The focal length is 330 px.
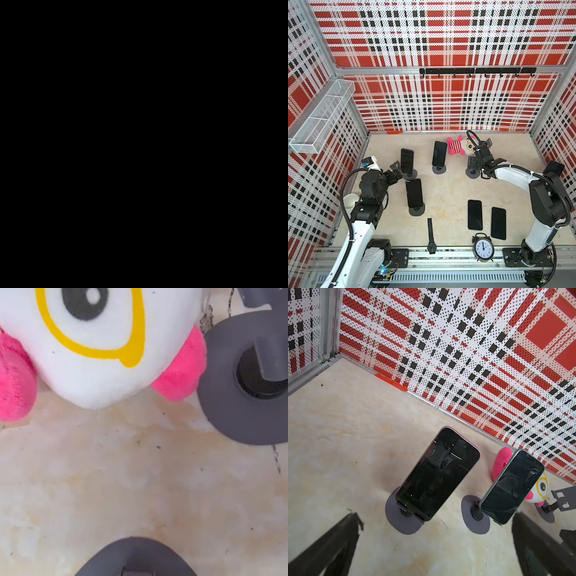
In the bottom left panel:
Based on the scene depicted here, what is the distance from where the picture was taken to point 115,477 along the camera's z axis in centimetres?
19.2

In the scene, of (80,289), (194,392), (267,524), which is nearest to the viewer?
(80,289)

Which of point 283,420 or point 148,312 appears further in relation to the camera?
point 283,420

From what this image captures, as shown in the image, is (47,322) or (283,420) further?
(283,420)

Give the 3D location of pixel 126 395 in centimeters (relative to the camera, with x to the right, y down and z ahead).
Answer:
(-0.9, -1.7, 17.1)

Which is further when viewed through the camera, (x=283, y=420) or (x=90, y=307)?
(x=283, y=420)

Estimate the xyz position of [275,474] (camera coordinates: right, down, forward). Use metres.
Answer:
(0.074, 0.023, 0.185)

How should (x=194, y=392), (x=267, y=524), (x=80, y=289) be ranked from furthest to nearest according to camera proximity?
(x=194, y=392) > (x=267, y=524) > (x=80, y=289)

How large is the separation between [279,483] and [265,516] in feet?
0.06

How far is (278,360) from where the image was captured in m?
0.15

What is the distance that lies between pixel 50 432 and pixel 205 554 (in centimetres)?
11.5

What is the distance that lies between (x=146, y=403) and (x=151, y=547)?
81 mm

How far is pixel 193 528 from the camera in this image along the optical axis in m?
0.18

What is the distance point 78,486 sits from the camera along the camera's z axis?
0.19 metres

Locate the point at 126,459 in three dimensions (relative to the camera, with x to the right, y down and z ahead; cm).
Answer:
(-1.0, 1.6, 19.5)

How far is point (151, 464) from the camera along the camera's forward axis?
193mm

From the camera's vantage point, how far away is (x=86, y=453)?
0.649 ft

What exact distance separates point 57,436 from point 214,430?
9.6 centimetres

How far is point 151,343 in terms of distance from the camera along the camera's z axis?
0.15 metres

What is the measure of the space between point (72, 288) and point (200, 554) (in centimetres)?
13.8

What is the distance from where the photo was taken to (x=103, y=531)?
0.600 feet

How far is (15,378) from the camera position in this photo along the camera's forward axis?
0.493 ft
